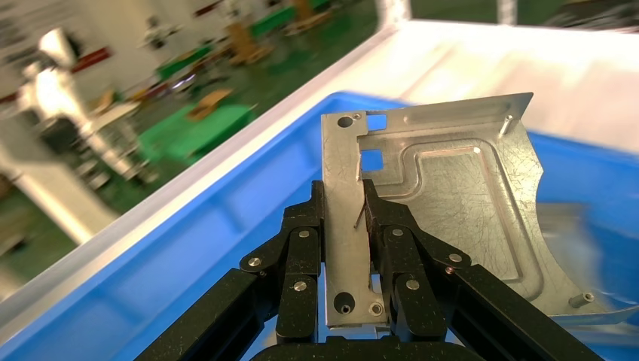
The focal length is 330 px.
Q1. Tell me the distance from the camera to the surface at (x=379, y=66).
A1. ~583 mm.

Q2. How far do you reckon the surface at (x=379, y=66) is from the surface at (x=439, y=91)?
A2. ~135 mm.

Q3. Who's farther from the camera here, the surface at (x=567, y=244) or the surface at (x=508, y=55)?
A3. The surface at (x=508, y=55).

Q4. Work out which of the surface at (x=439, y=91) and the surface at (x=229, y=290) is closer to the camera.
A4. The surface at (x=229, y=290).

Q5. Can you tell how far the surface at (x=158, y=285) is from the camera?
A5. ~316 mm.

